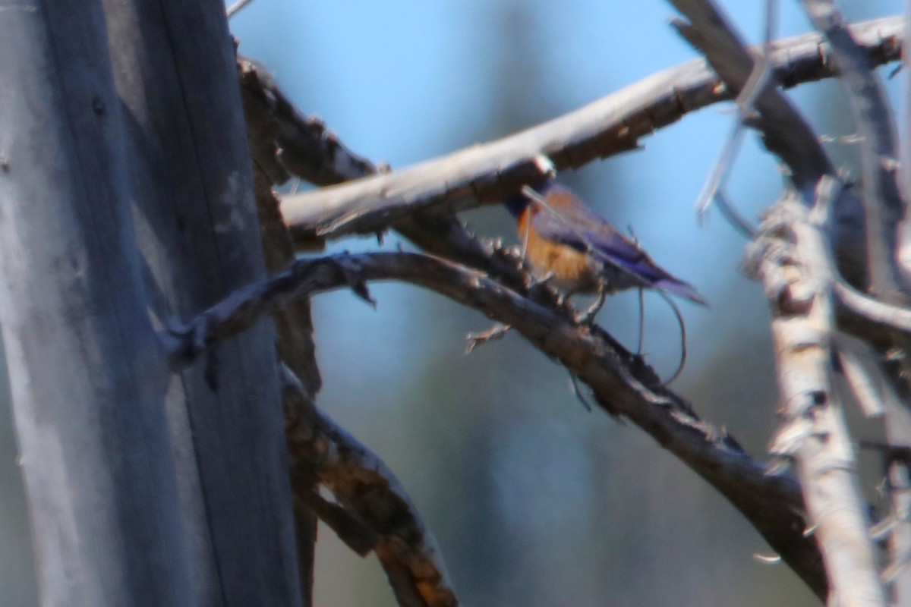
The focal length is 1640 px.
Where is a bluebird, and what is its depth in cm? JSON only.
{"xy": [584, 247], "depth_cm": 101.1}
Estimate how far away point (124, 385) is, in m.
0.597
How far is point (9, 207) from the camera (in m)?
0.592
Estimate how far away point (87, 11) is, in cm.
59.9
